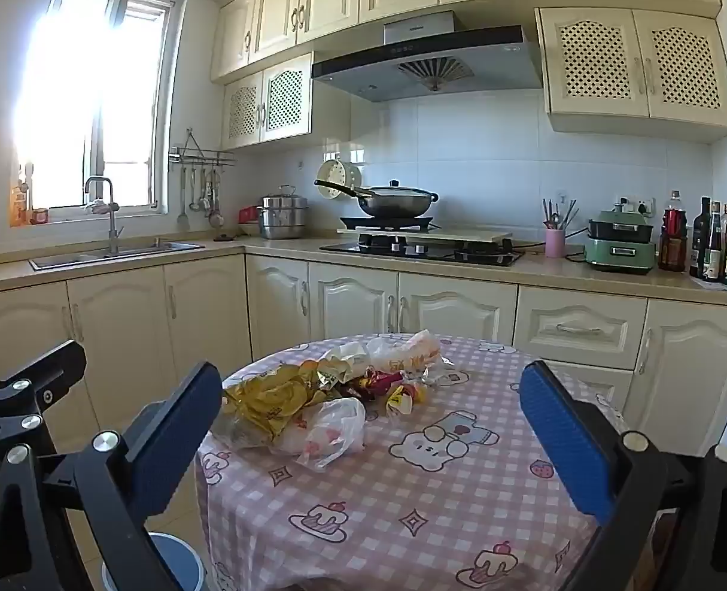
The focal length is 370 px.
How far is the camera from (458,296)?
113.6cm

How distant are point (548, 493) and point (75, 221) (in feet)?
6.553

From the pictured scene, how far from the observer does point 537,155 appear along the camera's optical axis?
4.556 ft

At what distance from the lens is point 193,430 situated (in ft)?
0.318

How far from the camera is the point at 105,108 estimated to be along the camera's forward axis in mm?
1441

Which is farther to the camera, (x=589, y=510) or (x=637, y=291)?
(x=637, y=291)

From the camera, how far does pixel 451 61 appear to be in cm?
118.6

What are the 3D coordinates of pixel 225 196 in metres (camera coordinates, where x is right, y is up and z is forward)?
(-0.863, 0.601, 2.135)

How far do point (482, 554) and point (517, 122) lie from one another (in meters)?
1.628

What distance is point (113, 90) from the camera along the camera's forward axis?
4.924 feet

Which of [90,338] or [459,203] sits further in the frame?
[459,203]

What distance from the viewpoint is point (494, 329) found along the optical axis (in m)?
1.090

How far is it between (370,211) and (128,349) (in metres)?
1.141

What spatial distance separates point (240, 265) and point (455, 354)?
1.280 metres

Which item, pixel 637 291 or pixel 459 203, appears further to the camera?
pixel 459 203

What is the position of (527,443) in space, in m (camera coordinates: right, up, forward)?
(0.191, -0.179, 0.383)

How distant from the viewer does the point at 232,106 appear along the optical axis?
195.9 cm

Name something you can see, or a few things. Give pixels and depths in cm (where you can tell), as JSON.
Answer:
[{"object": "pink checked cloth", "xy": [431, 499], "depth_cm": 31.1}, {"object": "blue bin", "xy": [174, 567]}, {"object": "crumpled gold wrapper", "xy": [270, 400], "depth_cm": 38.7}, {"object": "clear plastic bag", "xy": [329, 430]}]
